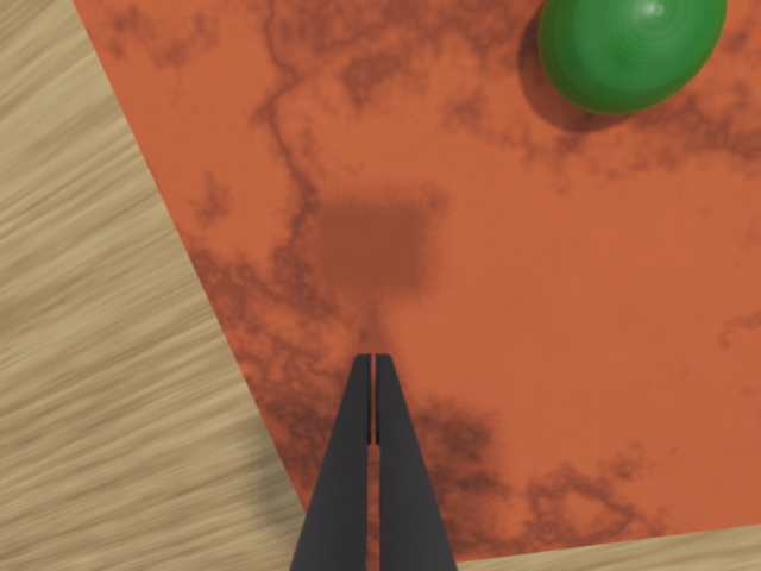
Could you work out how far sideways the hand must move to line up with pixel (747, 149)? Roughly 152 millimetres right for pixel (747, 149).
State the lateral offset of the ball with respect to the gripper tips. Maybe 76 millimetres right.
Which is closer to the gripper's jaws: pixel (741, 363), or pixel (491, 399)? That's pixel (491, 399).
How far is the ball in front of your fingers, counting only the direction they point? That'd be 81 millimetres.
